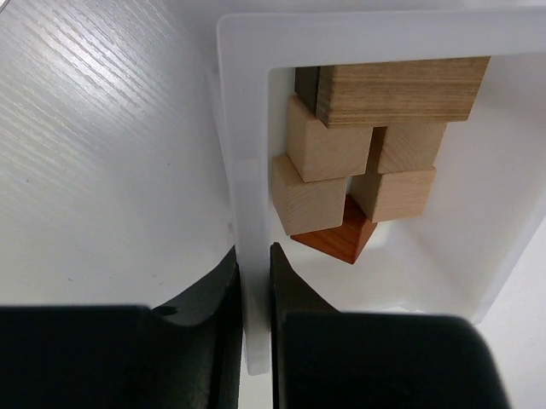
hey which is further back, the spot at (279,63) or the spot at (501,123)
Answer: The spot at (501,123)
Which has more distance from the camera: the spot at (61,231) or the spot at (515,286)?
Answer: The spot at (515,286)
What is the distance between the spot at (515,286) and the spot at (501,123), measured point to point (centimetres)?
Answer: 24.1 centimetres
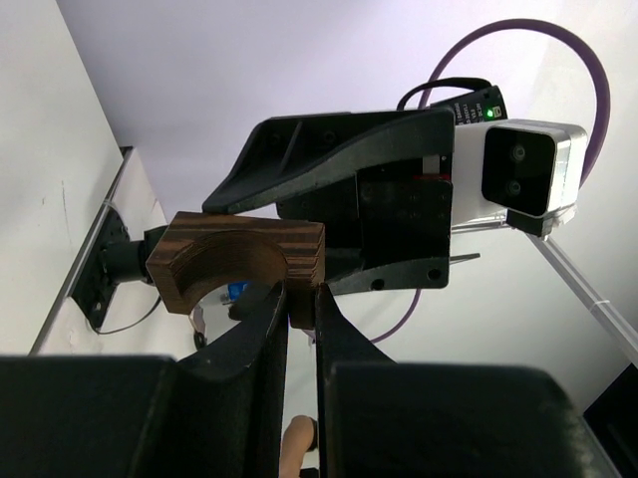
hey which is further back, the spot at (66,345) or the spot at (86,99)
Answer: The spot at (86,99)
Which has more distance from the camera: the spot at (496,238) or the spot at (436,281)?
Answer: The spot at (496,238)
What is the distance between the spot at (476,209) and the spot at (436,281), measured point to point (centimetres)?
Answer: 4.9 centimetres
